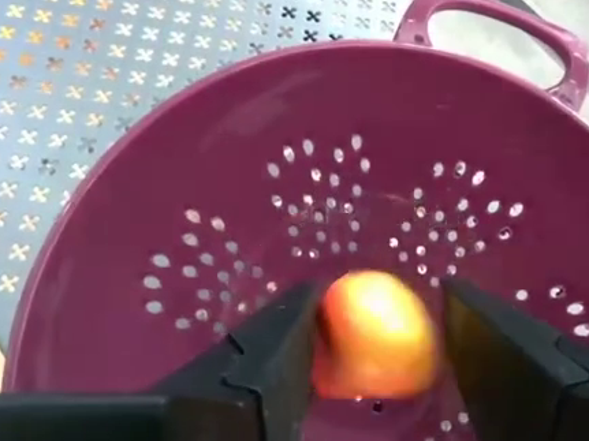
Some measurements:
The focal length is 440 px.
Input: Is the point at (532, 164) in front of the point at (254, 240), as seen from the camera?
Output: yes
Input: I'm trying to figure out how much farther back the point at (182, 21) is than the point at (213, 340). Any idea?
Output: 6.5 cm
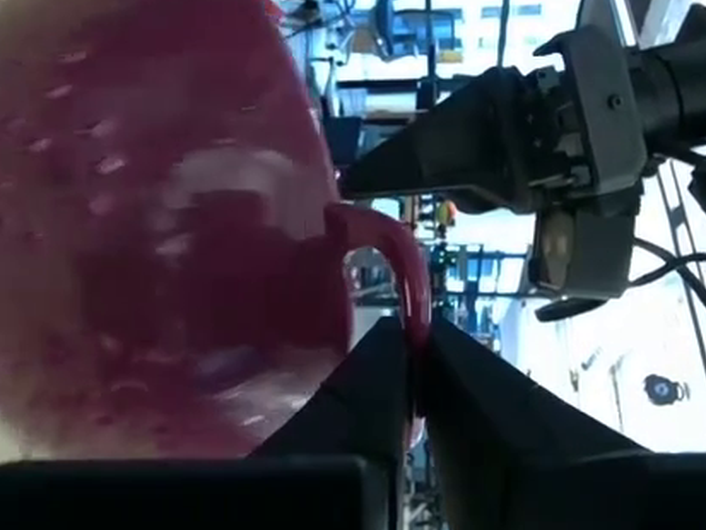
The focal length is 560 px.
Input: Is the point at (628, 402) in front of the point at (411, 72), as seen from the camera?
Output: yes
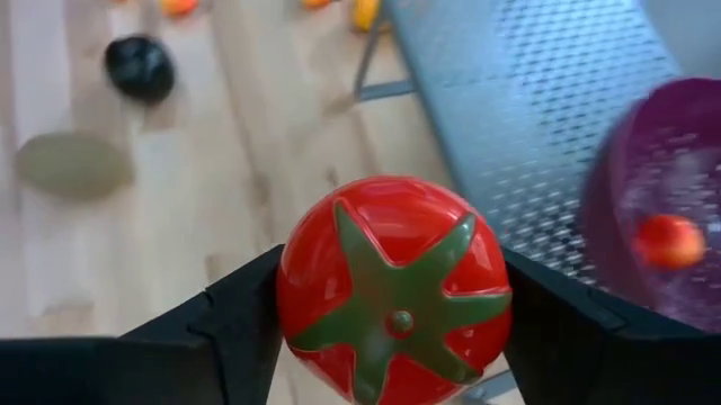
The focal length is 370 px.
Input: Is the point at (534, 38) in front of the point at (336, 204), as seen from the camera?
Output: no
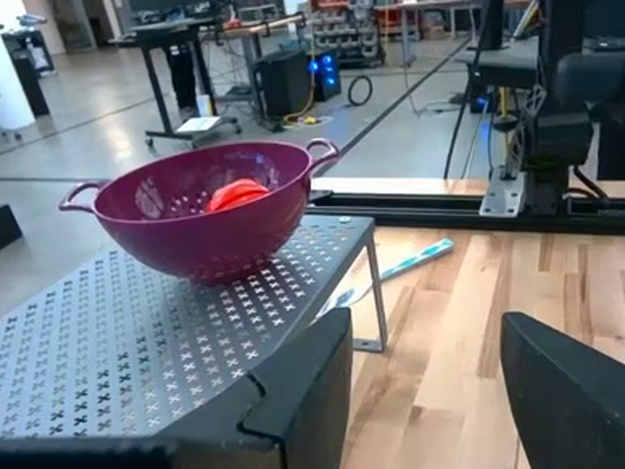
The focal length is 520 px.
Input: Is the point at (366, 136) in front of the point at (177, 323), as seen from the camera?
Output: no
